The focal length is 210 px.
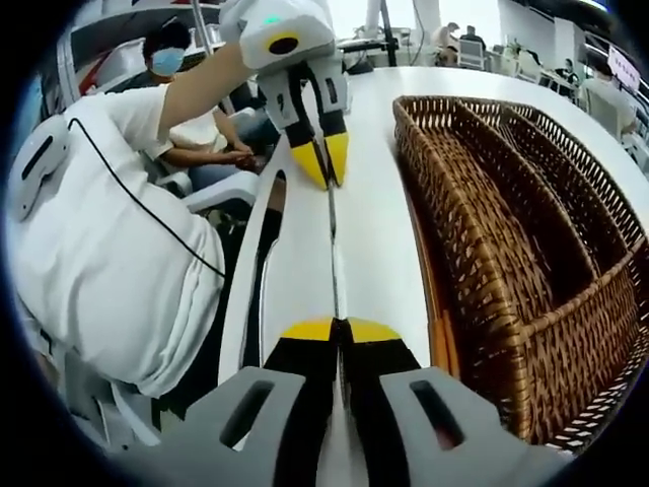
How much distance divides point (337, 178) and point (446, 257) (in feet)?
0.392

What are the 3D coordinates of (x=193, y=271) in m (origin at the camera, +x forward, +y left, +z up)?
(0.228, 0.181, -0.055)

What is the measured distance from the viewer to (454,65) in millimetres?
2395

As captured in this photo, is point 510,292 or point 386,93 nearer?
point 510,292

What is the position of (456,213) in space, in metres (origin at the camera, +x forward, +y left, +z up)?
(0.102, -0.065, 0.008)

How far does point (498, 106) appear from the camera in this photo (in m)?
0.189

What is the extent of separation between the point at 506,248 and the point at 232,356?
206 millimetres

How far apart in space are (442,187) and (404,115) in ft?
0.320

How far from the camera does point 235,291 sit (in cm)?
14.7

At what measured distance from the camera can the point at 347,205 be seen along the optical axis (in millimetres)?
186

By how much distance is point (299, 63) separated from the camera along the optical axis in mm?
155

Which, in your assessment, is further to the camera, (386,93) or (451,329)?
(386,93)

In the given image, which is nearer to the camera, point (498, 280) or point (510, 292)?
point (498, 280)

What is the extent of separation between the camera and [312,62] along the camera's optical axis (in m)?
0.152

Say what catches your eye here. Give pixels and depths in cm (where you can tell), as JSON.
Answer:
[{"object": "brown wicker basket", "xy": [527, 233]}, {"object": "dark handle", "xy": [266, 238], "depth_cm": 17.5}, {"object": "orange-handled utensil", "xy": [439, 340], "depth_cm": 10.0}]

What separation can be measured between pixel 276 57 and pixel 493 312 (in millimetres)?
217

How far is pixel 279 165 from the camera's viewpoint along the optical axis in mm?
248

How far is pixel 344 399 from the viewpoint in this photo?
0.092m
